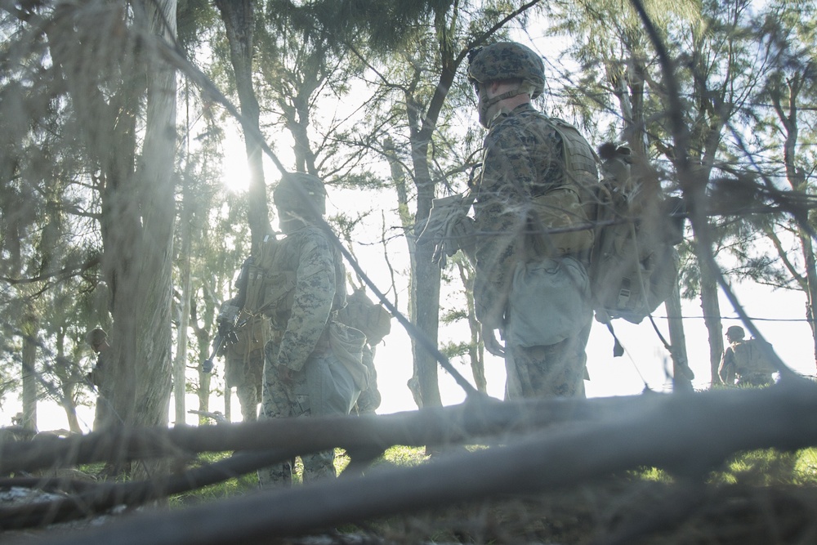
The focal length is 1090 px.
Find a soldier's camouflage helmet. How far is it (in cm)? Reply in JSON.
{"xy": [507, 65], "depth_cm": 409.6}
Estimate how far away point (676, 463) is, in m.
2.239
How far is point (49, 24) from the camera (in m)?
2.789
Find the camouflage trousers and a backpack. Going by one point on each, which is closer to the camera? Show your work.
Camouflage trousers: at (304, 403), depth ≈ 456.7 cm
Backpack: at (631, 243), depth ≈ 367.7 cm
Depths: 367.7 < 456.7
Closer to the camera: backpack
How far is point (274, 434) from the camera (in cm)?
247.4
